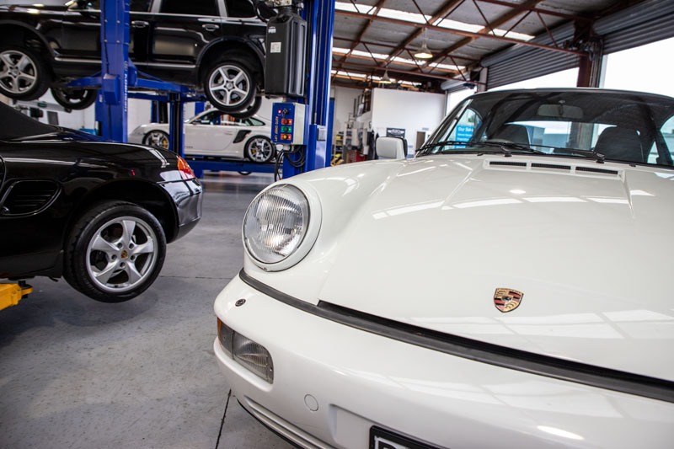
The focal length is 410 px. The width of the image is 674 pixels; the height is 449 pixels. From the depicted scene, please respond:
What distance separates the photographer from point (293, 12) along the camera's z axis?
3.59 meters

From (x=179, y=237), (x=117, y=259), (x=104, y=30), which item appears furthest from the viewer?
(x=104, y=30)

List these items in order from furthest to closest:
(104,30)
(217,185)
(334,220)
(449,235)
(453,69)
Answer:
(453,69) > (217,185) > (104,30) > (334,220) > (449,235)

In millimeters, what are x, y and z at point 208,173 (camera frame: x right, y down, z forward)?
(-3789, -1516, 12148)

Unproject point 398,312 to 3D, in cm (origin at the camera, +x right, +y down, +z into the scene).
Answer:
(14, 20, 92)

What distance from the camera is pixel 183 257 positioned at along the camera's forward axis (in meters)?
3.54

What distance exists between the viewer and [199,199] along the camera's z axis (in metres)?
2.84

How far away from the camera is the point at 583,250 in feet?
2.97

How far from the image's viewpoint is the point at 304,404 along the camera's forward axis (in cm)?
92

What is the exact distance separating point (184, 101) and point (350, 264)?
22.0 ft

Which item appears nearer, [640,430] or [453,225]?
[640,430]

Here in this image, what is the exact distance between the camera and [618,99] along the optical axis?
1.81 metres

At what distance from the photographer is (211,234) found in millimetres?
4445

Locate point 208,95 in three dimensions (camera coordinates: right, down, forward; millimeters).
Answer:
(-1626, -1632, 5215)

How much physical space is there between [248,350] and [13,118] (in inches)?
76.7

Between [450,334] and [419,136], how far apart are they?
15.9 meters

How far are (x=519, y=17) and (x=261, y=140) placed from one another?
24.6 feet

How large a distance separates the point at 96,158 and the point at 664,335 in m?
2.47

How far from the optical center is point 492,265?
920mm

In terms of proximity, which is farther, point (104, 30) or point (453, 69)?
point (453, 69)

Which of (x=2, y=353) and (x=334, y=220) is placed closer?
(x=334, y=220)

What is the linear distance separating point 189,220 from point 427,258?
2.14 m

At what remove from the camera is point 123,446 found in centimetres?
132
